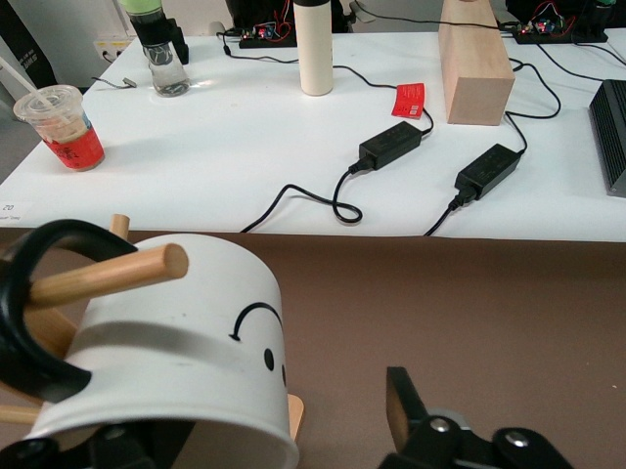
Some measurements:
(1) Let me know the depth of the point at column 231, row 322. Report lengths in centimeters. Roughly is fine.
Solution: 14 cm
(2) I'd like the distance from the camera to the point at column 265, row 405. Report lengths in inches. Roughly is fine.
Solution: 5 in
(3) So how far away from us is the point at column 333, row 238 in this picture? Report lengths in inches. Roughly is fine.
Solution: 21 in
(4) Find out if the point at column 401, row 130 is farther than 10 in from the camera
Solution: yes
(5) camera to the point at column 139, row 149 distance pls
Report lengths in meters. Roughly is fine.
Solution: 0.69 m
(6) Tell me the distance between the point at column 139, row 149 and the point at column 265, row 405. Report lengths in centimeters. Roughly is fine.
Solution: 68 cm
